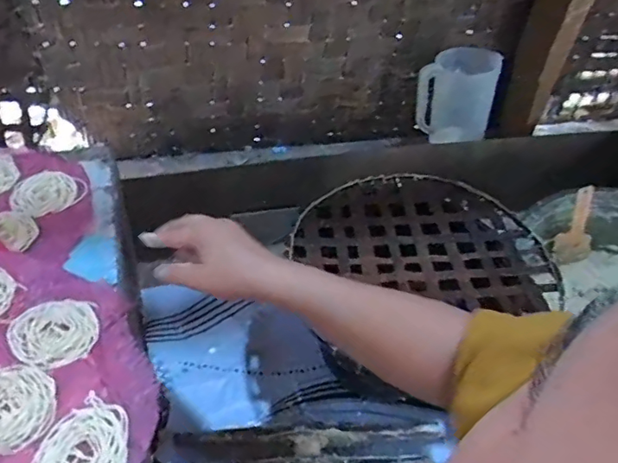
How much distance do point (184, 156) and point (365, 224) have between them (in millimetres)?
428

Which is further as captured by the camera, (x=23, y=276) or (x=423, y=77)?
(x=423, y=77)

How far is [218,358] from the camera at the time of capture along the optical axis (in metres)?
0.777

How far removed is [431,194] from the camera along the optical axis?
0.743 meters

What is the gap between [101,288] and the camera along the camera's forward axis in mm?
551

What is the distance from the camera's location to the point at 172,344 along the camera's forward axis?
2.591 ft

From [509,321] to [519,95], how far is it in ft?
2.577

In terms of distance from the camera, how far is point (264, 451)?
0.644m

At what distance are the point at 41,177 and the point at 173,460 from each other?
38.3cm

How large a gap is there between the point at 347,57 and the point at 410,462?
0.640 m

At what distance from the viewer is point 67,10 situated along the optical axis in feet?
2.513

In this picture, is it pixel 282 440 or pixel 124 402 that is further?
pixel 282 440

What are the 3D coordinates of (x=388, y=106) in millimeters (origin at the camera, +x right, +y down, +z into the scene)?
(148, -232, 995)

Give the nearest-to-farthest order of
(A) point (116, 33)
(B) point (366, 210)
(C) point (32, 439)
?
(C) point (32, 439) → (B) point (366, 210) → (A) point (116, 33)

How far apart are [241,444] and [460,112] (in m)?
0.687

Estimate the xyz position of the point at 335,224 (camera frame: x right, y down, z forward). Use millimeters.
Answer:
(35, -10, 696)

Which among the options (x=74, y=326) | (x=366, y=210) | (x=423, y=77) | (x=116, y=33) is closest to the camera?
(x=74, y=326)

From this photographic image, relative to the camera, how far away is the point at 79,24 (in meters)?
0.785

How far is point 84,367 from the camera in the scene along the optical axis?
48.5cm

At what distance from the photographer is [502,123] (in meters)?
1.105

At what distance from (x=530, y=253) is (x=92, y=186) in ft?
1.830

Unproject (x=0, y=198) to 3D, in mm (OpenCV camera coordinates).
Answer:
(-368, -40, 640)

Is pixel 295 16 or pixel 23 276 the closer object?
pixel 23 276
